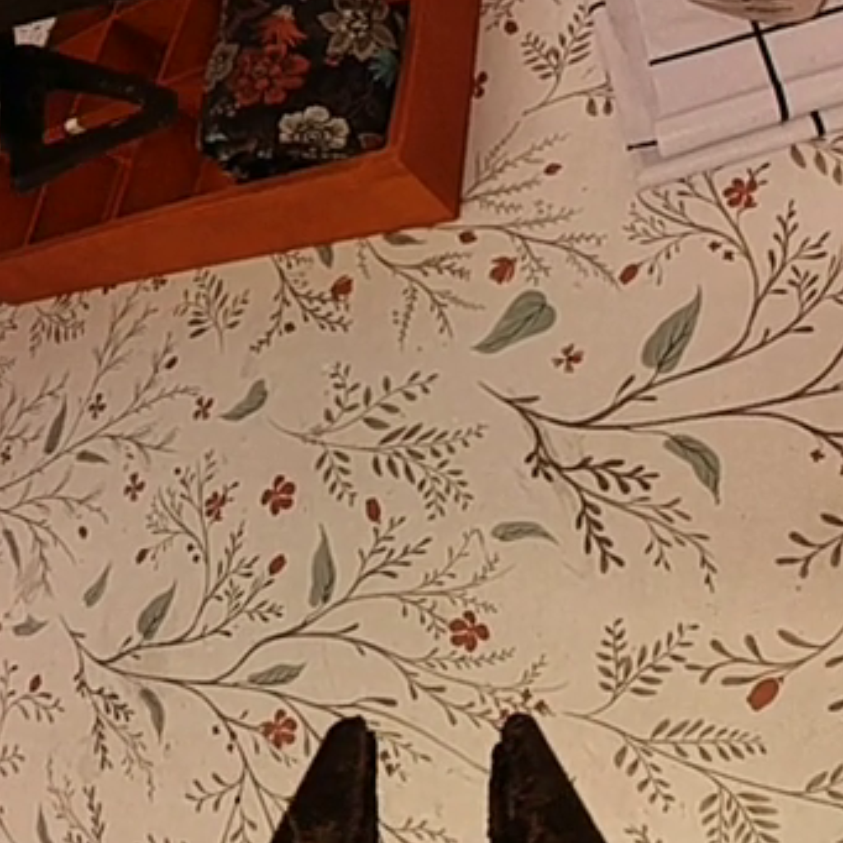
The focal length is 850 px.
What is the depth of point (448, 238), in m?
0.350
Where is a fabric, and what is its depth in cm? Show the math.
Location: (302, 70)
Edges: (209, 75), (391, 98)
Span in the image = sqrt((391 - 209)^2 + (98 - 75)^2) = 183 px
Physical span: about 7.6 cm
Distance from the camera = focal length * physical span / span in the image = 850 * 7.6 / 183 = 35.3 cm
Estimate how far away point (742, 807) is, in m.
0.206
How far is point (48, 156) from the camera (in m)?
0.322
